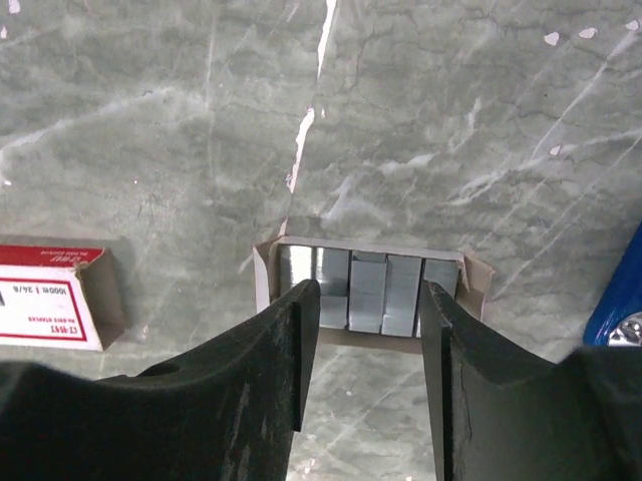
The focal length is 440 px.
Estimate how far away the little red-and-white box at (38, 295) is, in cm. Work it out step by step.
Actual size ≈ 4.0 cm
Edge pixels: (36, 346), (40, 247)
Apparent size = sqrt((40 - 36)^2 + (346 - 247)^2) = 99 px
Depth = focal length * actual size / apparent size = 440 * 4.0 / 99 = 17.8 cm
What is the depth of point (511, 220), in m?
0.158
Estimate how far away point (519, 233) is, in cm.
16.0
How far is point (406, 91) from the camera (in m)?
0.144
